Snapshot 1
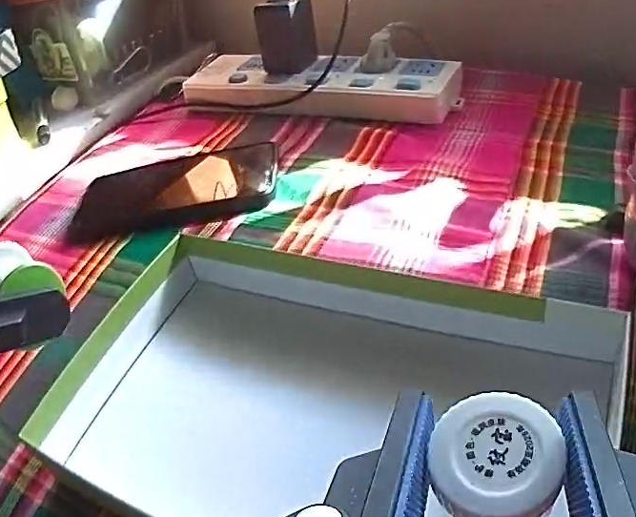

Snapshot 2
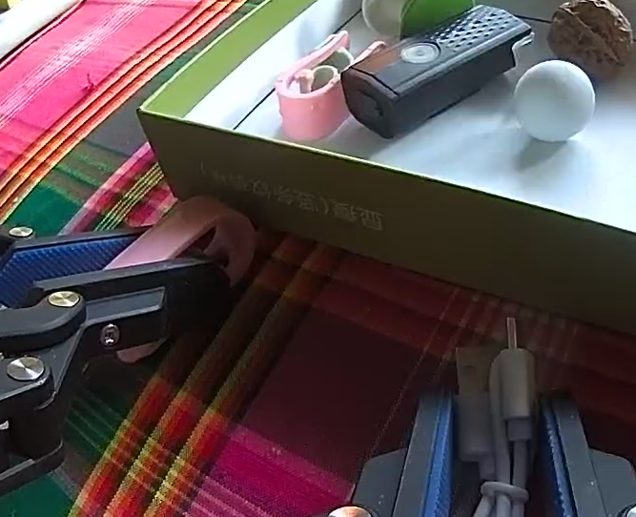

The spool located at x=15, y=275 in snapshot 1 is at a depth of 202 mm.
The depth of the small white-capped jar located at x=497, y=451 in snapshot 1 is 101 mm.
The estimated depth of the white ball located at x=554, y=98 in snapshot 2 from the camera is 162 mm.
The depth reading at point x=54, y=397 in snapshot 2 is 95 mm.
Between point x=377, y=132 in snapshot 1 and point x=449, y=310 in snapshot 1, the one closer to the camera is point x=449, y=310 in snapshot 1.
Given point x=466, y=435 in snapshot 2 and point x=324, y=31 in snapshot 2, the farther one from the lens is point x=324, y=31 in snapshot 2.
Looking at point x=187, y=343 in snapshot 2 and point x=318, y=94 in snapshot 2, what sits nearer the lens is point x=187, y=343 in snapshot 2.
